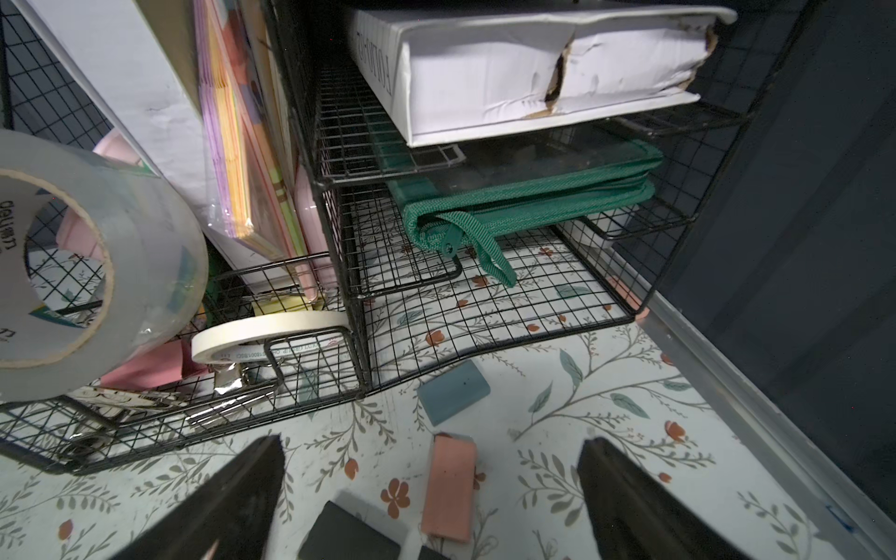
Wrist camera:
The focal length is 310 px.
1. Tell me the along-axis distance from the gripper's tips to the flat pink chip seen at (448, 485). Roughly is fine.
4 centimeters
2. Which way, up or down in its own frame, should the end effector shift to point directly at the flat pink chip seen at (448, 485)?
Down
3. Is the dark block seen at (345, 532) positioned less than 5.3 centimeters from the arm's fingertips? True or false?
False
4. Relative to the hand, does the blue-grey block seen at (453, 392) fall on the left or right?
Right
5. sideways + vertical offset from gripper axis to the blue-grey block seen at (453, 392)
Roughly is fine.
Right 1 centimeter; down 7 centimeters
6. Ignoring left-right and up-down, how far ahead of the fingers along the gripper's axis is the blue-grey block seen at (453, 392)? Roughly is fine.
9 centimeters
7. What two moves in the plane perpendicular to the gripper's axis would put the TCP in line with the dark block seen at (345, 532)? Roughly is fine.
Left 5 centimeters, then down 9 centimeters
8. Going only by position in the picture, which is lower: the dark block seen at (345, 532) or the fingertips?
The dark block seen at (345, 532)
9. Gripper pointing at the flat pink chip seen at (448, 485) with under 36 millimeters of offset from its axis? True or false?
False
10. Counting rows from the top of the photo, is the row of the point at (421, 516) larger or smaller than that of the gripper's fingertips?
Larger
